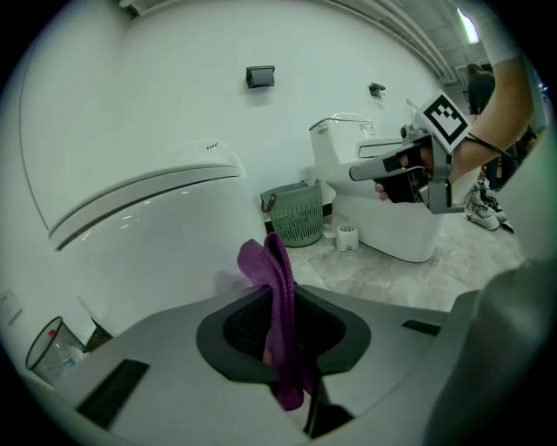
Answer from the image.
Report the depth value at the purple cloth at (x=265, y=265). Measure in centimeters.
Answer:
10.1 cm
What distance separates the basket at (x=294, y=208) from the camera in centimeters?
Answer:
61.8 cm
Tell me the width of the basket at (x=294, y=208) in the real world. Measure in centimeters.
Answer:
27.9 cm
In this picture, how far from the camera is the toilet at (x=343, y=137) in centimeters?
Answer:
54.5 cm
